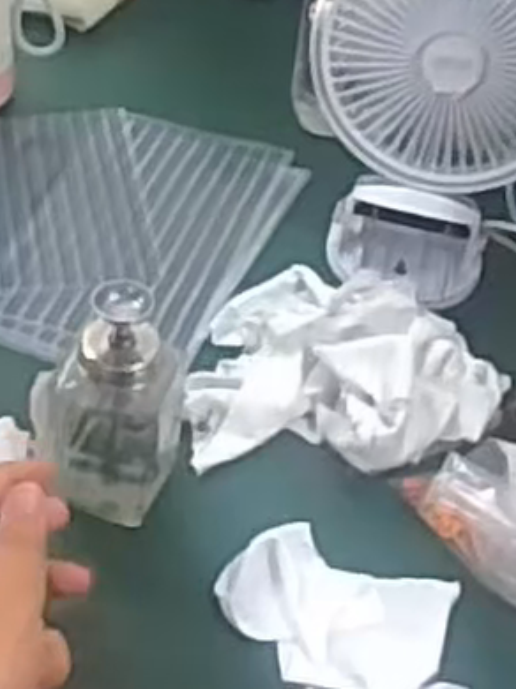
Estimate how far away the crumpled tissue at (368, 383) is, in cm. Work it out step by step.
Endpoints: (184, 383), (511, 383)
True span ≈ 17.4 cm
Span in pixels = 511 − 184 = 327 px
Focal length ≈ 1270 px
Distance = focal length × true span / span in pixels = 1270 × 17.4 / 327 = 67.6 cm
